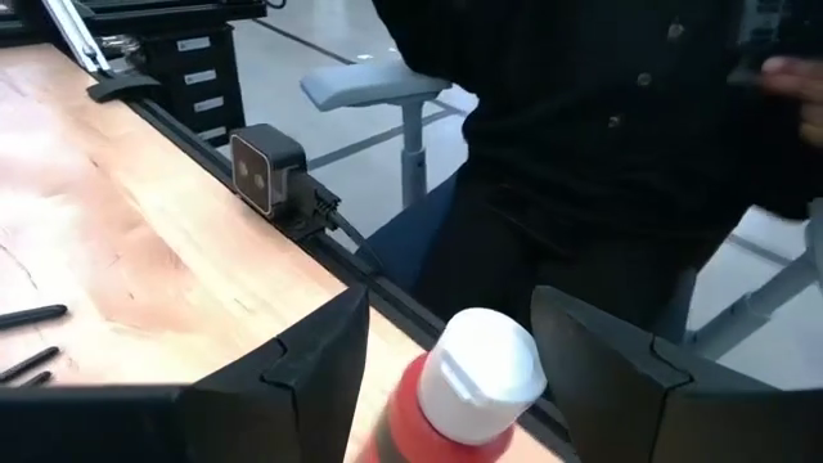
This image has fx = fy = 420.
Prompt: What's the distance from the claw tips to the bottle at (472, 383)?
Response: 20 millimetres

